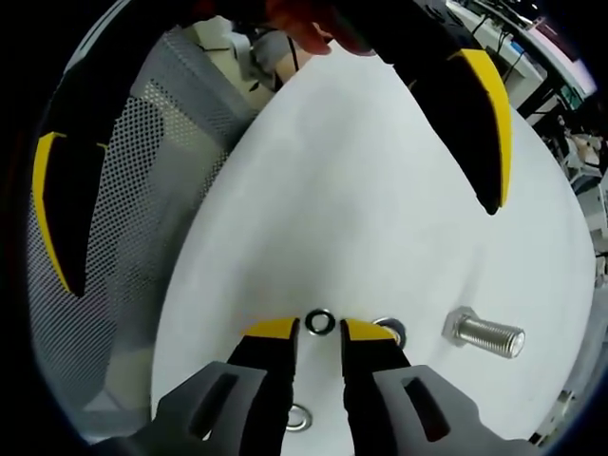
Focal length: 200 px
Could you estimate how far the small washer at 321,323 is from the camera?
120mm
Any idea how far point 396,164 is from the small washer at 321,323?
126mm
Pick the nearer of point 383,108 and point 332,248.
Point 332,248
Guess how far point 224,174 is from the lens.
140mm
What depth would a depth sensor at the camera report for point 347,171?
138mm
How much distance lies between point 224,174 and point 332,248, point to point?
97mm
Camera-to-point 286,160 range?
140mm
